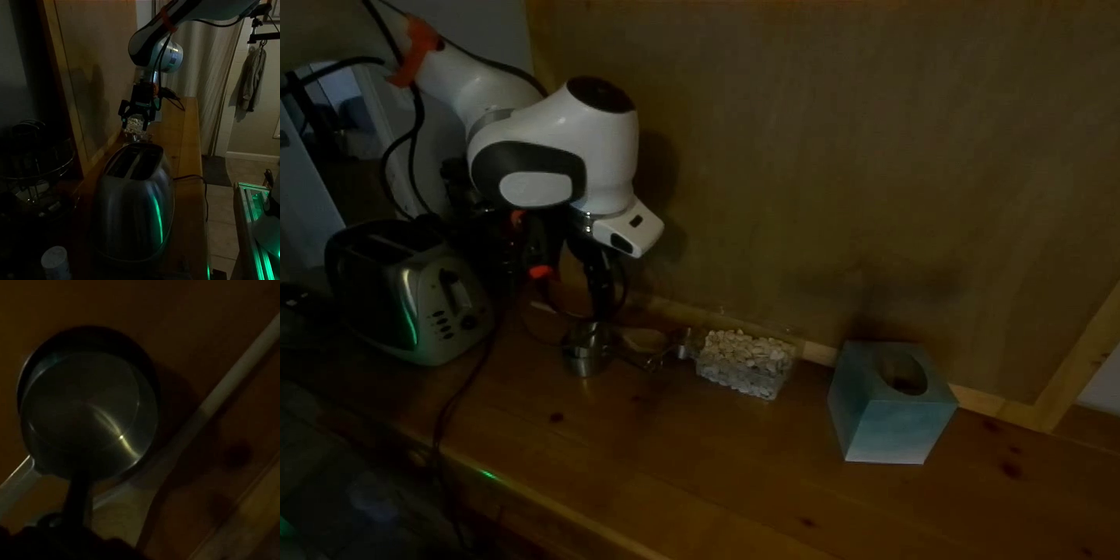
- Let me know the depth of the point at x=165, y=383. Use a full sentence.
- The camera sees the point at x=165, y=383 at a depth of 271 mm.
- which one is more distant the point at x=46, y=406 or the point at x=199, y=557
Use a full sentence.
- Between the point at x=46, y=406 and the point at x=199, y=557, the greater distance from the camera belongs to the point at x=199, y=557.
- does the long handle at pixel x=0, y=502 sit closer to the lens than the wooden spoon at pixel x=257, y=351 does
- yep
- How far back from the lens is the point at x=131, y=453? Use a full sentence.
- The distance between the lens and the point at x=131, y=453 is 224 mm.
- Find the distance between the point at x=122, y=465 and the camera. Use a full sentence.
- From the viewpoint of this photo, the point at x=122, y=465 is 222 mm away.
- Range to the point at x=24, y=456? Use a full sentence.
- In this image, the depth of the point at x=24, y=456 is roughly 249 mm.
